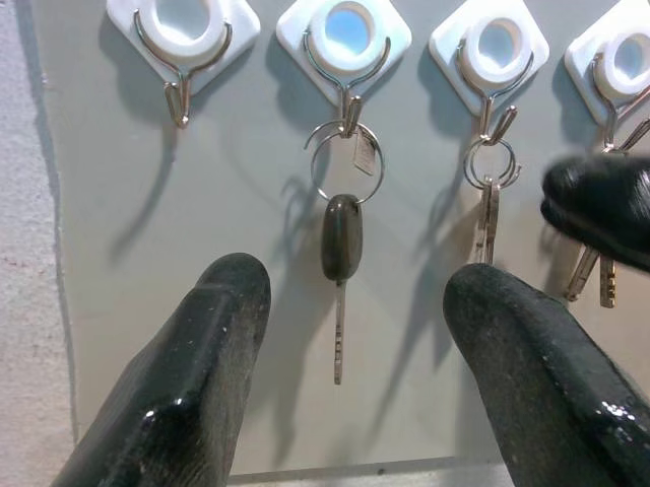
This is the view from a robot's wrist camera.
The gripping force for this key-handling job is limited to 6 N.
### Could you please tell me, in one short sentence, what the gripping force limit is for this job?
The gripping force limit is 6 N.

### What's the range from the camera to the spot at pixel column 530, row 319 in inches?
3 in

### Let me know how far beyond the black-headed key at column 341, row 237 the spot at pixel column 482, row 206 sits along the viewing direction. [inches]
1 in

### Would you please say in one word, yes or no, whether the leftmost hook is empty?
Yes

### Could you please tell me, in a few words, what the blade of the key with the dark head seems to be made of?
Silvery metal

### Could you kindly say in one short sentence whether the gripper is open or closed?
The gripper is open.

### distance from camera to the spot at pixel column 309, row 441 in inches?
8 in

